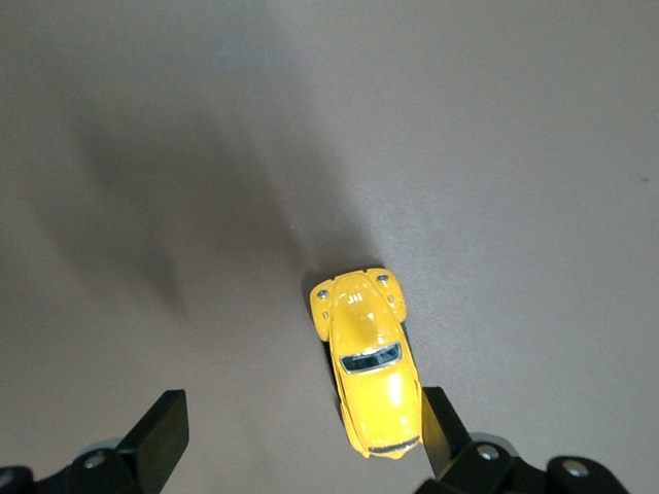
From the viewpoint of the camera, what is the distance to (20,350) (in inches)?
8.31

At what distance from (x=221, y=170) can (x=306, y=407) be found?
0.136 m

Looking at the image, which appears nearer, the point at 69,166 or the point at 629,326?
the point at 69,166

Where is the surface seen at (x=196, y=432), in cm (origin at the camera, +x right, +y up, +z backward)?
(-7.6, -10.3, -22.1)

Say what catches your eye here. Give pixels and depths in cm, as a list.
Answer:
- yellow beetle car (371, 371): 17.9 cm

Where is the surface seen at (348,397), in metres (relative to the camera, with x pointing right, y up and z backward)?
(0.008, -0.070, -0.186)

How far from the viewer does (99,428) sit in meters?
0.219

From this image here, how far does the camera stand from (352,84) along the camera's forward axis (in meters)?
0.197

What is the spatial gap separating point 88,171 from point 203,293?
3.30 inches

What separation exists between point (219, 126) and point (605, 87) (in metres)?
0.197

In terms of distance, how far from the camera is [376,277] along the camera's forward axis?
19.2 centimetres

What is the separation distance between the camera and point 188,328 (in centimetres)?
21.2

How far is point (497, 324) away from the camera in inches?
8.58

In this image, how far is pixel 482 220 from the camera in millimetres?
209

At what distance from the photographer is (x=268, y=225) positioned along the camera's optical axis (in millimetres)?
206

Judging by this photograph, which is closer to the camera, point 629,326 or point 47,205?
point 47,205

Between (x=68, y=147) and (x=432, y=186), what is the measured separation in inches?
7.26
